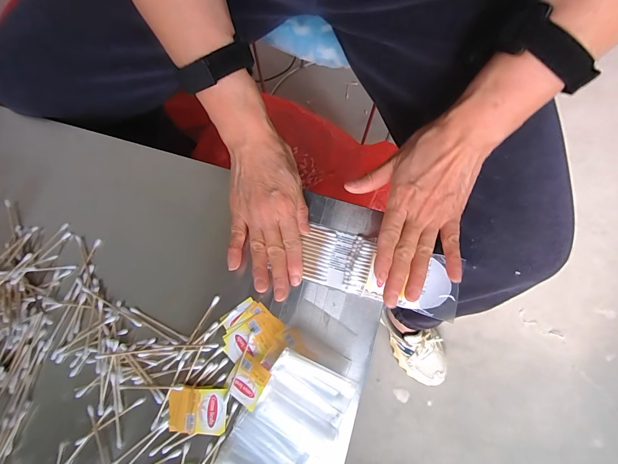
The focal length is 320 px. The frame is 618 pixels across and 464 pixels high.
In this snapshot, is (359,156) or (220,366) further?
(359,156)

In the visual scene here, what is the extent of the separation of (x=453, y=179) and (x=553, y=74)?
0.100 metres

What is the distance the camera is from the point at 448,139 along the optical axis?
0.277m

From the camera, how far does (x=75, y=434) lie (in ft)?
1.054

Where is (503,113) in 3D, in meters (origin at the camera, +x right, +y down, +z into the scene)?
(0.154, -0.094, 0.253)

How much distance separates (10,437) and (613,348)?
3.568ft

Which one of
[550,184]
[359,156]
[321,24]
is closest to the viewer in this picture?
[550,184]

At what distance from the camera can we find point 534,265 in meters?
0.325

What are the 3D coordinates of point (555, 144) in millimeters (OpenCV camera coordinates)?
(247, -87, 320)

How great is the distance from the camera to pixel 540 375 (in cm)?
74.9

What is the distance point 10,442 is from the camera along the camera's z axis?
31.3cm

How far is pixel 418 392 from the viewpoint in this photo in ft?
2.496

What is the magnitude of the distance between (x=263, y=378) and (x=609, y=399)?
87.0 cm

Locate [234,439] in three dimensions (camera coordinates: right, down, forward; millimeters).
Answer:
(-71, 197, 304)

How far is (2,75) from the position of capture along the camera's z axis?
0.344 meters

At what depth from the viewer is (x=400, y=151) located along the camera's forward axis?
304 millimetres

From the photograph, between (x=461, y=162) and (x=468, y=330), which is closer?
(x=461, y=162)

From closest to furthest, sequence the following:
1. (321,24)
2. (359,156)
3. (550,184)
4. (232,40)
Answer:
(232,40) < (550,184) < (321,24) < (359,156)

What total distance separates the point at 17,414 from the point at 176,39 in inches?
15.27

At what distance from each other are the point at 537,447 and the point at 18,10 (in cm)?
115.7

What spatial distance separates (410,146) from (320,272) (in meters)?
0.155

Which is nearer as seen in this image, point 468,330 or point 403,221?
point 403,221

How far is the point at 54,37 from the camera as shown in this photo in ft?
1.080
